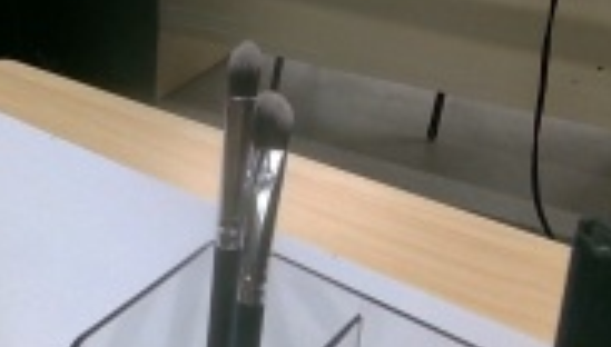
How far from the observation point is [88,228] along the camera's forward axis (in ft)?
1.19

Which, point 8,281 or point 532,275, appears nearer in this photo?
point 8,281

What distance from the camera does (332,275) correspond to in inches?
13.44

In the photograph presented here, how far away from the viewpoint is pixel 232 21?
1.67 metres

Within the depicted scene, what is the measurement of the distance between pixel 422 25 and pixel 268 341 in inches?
52.90

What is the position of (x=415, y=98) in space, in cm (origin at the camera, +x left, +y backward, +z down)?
(-28.7, -206.9, -20.2)

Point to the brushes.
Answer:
(248, 238)

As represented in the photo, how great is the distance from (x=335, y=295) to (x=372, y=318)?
0.034ft

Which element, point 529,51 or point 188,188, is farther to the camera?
point 529,51

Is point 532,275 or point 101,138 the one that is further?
point 101,138

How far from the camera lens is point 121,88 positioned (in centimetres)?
136.4

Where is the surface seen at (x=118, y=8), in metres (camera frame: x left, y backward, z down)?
(0.336, -1.278, -0.298)

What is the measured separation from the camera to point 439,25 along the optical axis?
4.776ft

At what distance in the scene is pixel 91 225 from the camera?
1.196 feet

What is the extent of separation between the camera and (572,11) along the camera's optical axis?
4.426 ft

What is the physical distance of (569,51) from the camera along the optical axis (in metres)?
1.38

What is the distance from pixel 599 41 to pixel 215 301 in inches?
51.45

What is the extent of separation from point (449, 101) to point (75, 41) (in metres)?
1.14
